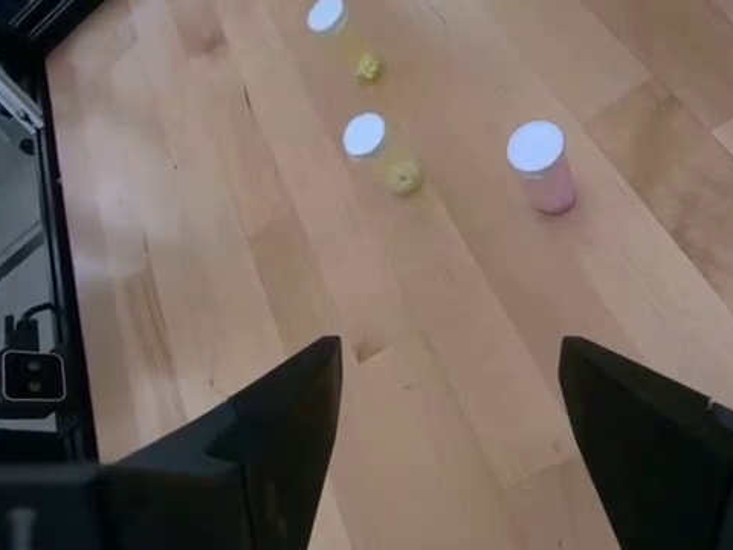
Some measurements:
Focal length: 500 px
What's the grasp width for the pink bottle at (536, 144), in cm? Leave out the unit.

2.4

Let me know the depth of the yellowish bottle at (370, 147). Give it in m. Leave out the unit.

0.270

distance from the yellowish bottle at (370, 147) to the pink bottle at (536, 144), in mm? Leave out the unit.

90

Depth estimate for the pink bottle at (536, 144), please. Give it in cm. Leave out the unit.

23.0

